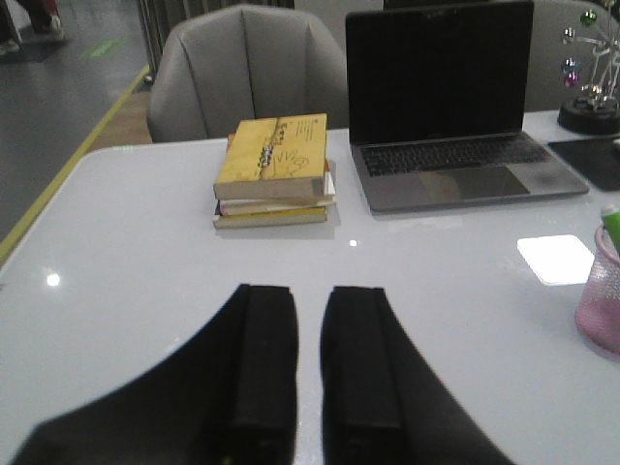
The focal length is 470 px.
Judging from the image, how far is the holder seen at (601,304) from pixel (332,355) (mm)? Roughly 434 mm.
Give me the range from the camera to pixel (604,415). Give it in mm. That's 384 mm.
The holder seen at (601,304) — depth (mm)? 434 mm from the camera.
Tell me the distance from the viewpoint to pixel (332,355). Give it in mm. Its depth is about 90 mm.
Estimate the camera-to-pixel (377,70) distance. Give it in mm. 770 mm, roughly.
